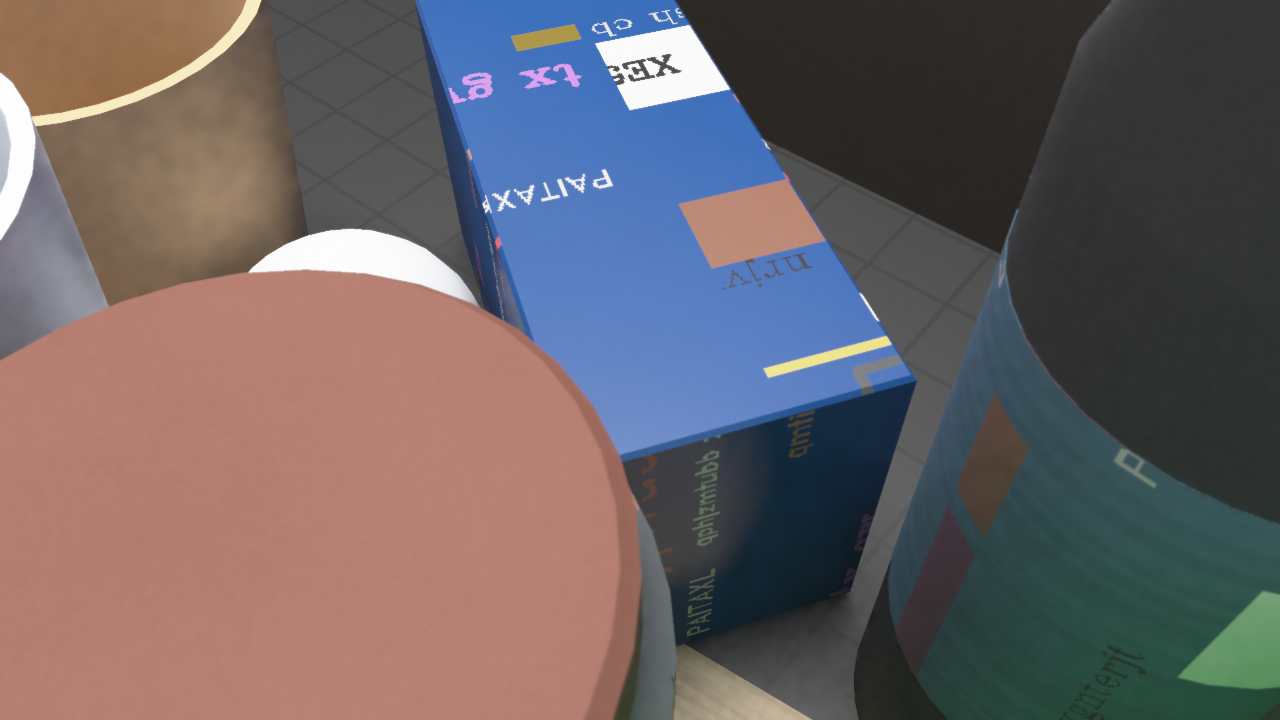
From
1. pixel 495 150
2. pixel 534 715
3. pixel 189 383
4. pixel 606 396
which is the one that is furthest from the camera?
pixel 495 150

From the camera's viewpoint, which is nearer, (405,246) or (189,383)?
(189,383)

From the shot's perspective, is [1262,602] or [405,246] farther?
[405,246]

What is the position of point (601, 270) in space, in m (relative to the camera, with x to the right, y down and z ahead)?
(-0.007, -0.015, 0.174)

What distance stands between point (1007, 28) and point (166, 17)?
0.39m

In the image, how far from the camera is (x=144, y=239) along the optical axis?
0.21m

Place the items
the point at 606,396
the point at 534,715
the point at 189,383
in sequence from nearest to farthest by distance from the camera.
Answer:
the point at 534,715
the point at 189,383
the point at 606,396

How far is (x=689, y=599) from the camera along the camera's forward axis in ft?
0.63

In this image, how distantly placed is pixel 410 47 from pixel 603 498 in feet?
0.93

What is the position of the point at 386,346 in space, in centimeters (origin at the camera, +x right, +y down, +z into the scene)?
(-2.8, -0.2, 11.3)

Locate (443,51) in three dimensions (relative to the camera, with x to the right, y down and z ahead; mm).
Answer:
(-42, -66, 216)

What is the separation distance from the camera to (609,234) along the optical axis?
180mm

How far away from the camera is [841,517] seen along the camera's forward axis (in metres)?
0.19

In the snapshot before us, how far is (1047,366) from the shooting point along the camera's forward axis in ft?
0.34

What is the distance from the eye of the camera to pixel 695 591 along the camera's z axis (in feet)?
0.62

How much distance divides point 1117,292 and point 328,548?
77 mm

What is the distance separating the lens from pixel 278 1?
36.5 cm

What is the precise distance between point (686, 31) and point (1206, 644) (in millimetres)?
158

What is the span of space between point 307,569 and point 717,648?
12.7 centimetres

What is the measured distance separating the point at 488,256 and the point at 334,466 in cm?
10.7

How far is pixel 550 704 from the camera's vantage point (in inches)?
3.44

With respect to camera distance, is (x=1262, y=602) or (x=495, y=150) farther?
(x=495, y=150)

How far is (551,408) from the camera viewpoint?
0.353ft
